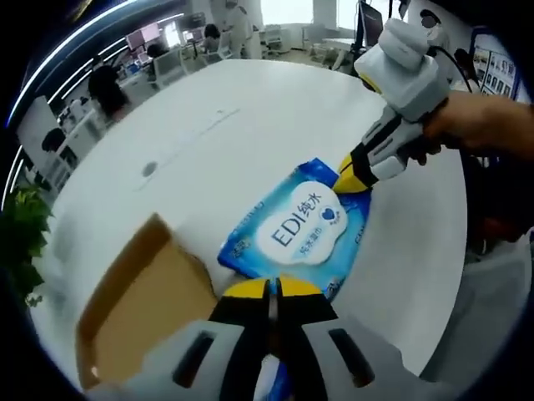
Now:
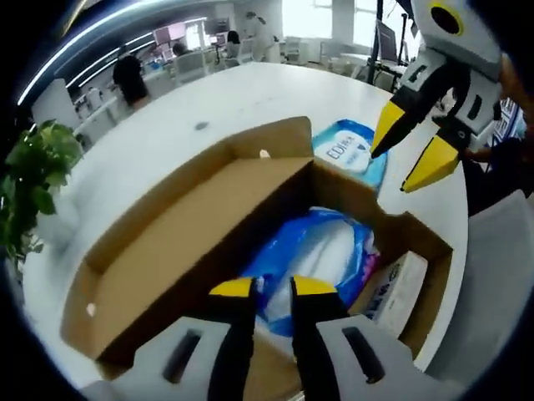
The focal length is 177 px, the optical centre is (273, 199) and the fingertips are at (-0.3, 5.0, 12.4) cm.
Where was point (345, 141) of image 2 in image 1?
[306, 205]
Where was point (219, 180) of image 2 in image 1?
[157, 265]
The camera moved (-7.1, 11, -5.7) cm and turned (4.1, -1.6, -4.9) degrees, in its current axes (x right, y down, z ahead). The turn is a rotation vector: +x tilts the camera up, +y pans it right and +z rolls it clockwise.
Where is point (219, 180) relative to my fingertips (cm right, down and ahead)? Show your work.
In image 1: (157, 265)
Lens distortion: too large to triangulate
Estimated depth ≈ 21.5 cm
Right of the camera ≈ -6.9 cm
Down from the camera ≈ -2.4 cm
Offset = (right, down, depth) - fingertips = (-6.9, -2.4, 21.5) - (-0.3, 5.0, 12.4) = (-6.6, -7.4, 9.1) cm
Would closing now pinch that exact spot? no
